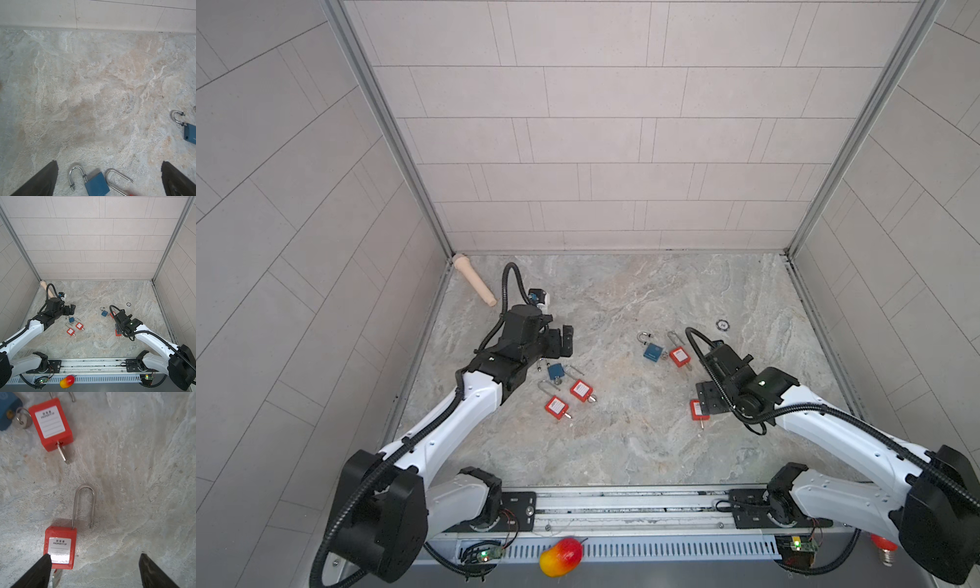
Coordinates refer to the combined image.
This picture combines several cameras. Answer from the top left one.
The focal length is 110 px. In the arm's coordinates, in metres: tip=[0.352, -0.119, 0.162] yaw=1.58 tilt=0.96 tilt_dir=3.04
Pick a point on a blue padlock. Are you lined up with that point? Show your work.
Blue padlock: at (96, 185)
Spot straight below the gripper: (96, 167)
Gap right in the image ≈ 0.002 m
Gap up in the image ≈ -0.027 m
Image right, in the arm's axes = (cos(yaw), sin(yaw)) = (cos(1.58), sin(1.58)) = (-0.009, 1.000)
Image up, in the arm's axes = (-sin(yaw), cos(yaw)) = (-1.000, -0.009)
Move = gap right × image right + gap up × image up = 0.002 × (-0.009, 1.000) + (-0.027) × (-1.000, -0.009) = (0.027, 0.002) m
Goal = tip + move = (0.352, -0.119) + (0.027, 0.002) = (0.379, -0.117) m
Distance to move = √(0.027² + 0.002²) = 0.027 m
Lined up (within 0.02 m)? 0.027 ≥ 0.02, so no
